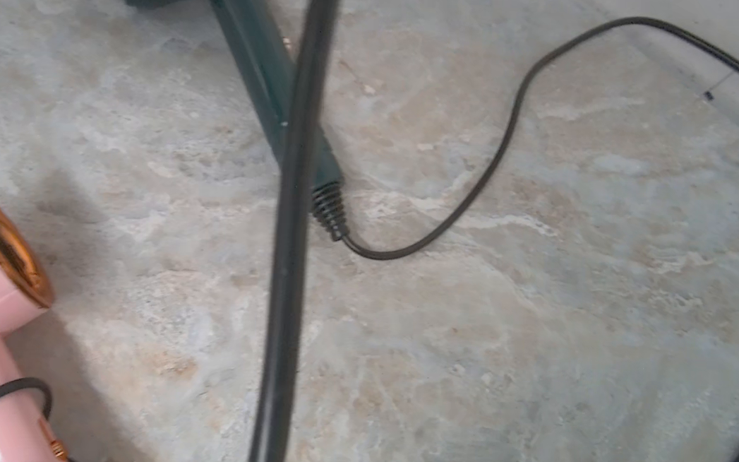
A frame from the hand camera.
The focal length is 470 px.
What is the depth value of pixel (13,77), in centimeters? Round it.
29 cm
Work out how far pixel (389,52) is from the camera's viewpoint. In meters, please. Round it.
0.37 m
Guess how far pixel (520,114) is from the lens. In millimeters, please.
379 mm
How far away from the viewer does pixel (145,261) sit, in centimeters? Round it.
27 cm
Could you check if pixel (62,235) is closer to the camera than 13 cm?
no
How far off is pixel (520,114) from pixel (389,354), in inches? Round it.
7 in
